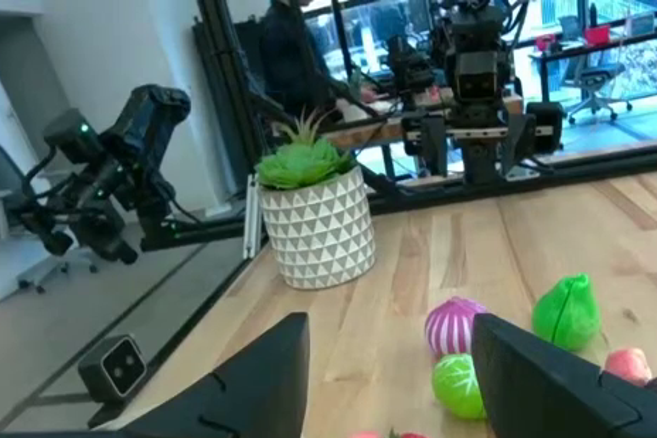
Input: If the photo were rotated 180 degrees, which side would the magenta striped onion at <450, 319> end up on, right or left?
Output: left
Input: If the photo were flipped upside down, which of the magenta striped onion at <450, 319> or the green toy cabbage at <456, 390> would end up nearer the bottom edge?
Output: the magenta striped onion
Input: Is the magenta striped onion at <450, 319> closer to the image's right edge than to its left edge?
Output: yes
